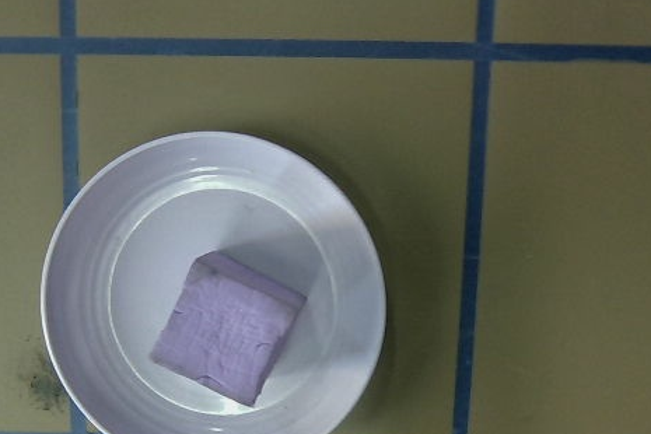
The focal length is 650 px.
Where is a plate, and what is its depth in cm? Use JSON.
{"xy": [186, 196], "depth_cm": 38.4}
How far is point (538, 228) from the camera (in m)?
0.383
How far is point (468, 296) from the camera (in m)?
0.390
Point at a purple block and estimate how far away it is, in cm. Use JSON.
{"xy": [224, 333], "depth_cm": 35.7}
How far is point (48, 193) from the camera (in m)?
0.390
